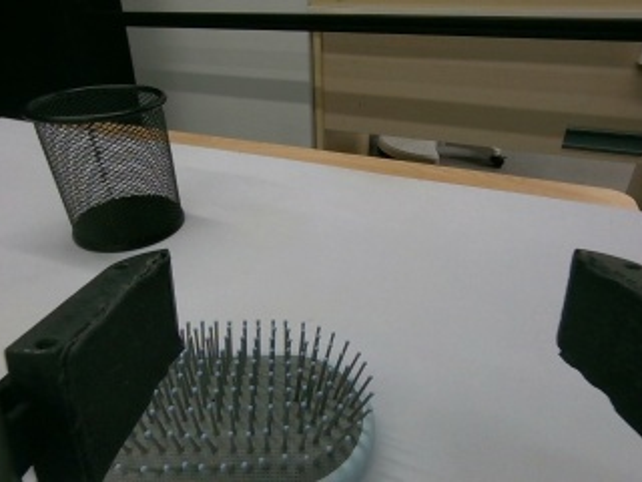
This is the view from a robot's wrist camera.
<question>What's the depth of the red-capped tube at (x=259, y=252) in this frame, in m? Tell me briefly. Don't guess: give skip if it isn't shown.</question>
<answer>skip</answer>
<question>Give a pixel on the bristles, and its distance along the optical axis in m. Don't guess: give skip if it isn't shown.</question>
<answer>(x=249, y=400), 0.189 m</answer>
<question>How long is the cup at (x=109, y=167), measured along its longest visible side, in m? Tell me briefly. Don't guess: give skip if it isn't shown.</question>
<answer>Lengthwise, the cup at (x=109, y=167) comes in at around 0.125 m.</answer>
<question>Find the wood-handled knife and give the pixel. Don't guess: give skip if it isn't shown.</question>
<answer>skip</answer>
